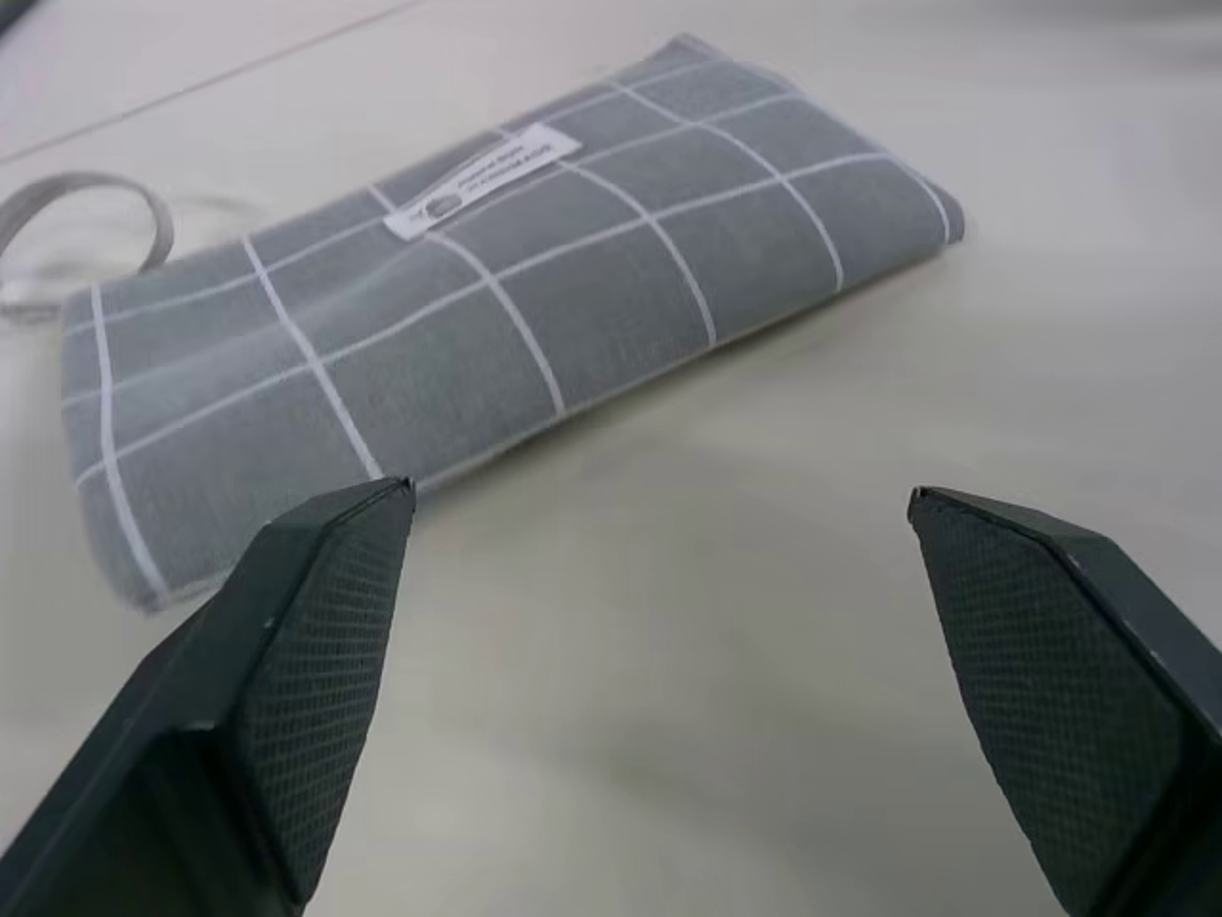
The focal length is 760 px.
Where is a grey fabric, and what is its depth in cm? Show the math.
Pixel: (294, 362)
Endpoints: (74, 470), (859, 137)
Size in the image = √((859 - 74)² + (470 - 137)²) = 853 px
True size ≈ 21.1 cm
Depth = focal length · true size / size in the image = 760 · 21.1 / 853 = 18.8 cm
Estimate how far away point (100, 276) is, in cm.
22.8
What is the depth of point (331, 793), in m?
0.07
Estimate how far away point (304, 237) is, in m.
0.22
